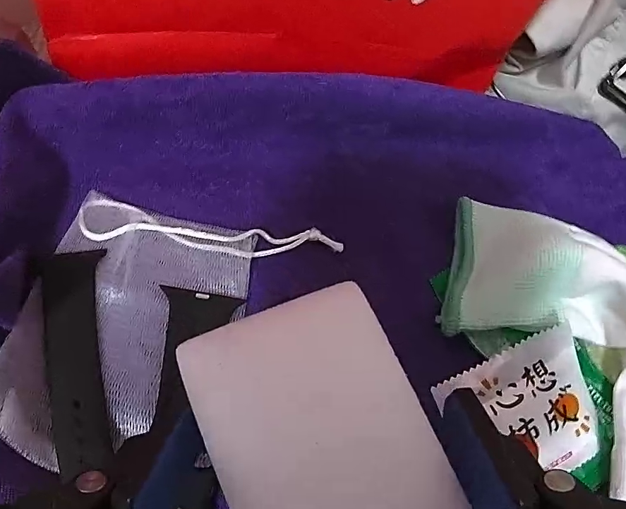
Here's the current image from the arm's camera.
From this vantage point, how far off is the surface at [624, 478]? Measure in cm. About 12.2 cm from the camera.
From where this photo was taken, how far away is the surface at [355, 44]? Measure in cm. 17.7 cm, roughly.
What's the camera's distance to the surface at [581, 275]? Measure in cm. That's 15.8 cm.
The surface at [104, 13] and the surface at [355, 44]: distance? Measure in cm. Looks like 10.8 cm.
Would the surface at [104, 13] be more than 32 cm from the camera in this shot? no
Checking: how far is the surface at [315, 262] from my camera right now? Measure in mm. About 176 mm from the camera.
